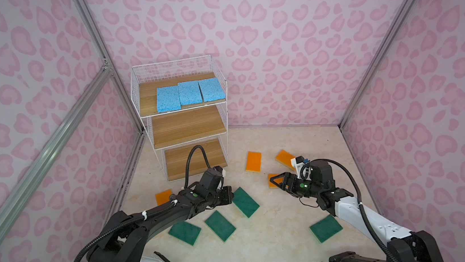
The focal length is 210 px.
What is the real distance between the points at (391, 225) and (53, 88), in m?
1.021
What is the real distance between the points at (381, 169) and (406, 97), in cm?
32.7
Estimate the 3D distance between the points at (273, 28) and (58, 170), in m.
0.952
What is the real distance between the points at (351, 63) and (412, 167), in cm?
51.2
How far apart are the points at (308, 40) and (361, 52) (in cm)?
25.0
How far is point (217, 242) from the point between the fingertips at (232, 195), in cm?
18.8
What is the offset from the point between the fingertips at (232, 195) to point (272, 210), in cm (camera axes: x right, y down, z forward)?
17.0, 7.5, 4.1
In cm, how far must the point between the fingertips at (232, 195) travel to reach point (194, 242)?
23.1
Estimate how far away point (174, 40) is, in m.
0.899
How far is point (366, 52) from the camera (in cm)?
93.5
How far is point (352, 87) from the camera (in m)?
1.075
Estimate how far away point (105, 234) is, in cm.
40.6
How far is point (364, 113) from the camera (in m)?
1.076
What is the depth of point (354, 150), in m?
1.169
